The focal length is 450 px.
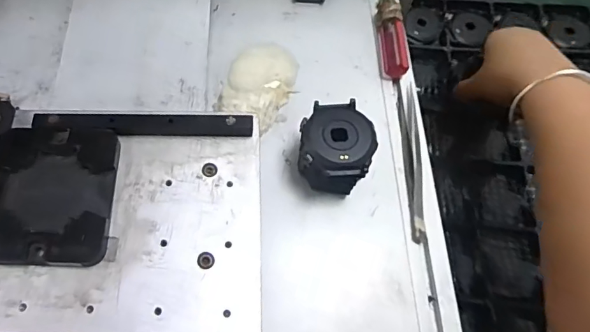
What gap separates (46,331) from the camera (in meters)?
0.242

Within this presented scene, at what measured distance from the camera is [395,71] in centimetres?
38.1

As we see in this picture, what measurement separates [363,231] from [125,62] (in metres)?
0.221

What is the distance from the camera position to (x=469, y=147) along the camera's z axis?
1.684 feet

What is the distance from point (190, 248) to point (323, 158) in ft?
0.341

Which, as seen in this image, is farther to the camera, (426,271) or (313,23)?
(313,23)

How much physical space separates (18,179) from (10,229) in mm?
33

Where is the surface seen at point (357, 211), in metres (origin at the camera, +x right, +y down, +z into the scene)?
(0.042, 0.032, 0.336)

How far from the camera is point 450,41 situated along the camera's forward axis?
0.557m

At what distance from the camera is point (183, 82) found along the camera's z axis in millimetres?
340

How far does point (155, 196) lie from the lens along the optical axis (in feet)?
0.918

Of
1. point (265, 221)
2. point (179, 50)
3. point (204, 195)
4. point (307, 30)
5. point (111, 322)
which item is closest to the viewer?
point (111, 322)

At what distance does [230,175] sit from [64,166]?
0.110 m

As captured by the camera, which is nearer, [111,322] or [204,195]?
[111,322]

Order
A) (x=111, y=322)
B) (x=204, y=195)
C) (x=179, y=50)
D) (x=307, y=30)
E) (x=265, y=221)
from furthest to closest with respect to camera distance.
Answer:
(x=307, y=30) → (x=179, y=50) → (x=265, y=221) → (x=204, y=195) → (x=111, y=322)

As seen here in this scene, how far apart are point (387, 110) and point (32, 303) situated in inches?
11.39

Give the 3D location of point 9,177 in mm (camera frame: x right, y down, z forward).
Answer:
(-186, 8, 265)

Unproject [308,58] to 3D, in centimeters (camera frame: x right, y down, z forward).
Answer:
(0.9, -9.2, 38.5)

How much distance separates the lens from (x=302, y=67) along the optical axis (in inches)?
14.94

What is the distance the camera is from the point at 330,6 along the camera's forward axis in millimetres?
413

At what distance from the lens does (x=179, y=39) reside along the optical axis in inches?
13.84

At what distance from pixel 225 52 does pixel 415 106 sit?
0.160 meters
